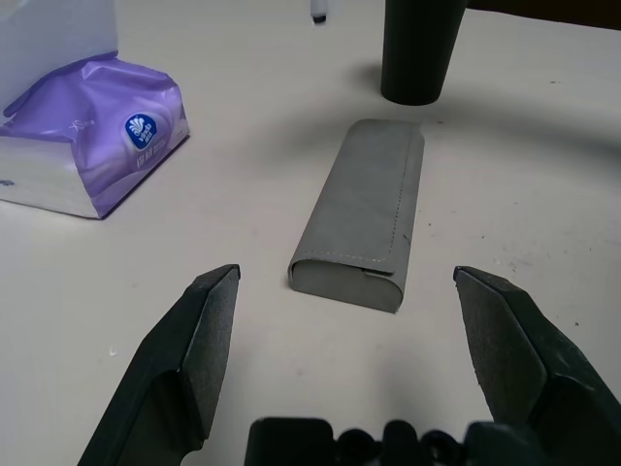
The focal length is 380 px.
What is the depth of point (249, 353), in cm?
17.6
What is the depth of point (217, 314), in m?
0.10
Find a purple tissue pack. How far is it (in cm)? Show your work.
Location: (98, 123)
Opposite edges: (15, 202), (150, 70)
Size in the image = sqrt((150 - 15)^2 + (202 - 70)^2) = 189 px
Real size: about 13.0 cm
Distance from the camera = focal length * real size / size in the image = 380 * 13.0 / 189 = 26.1 cm
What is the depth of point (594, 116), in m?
0.34
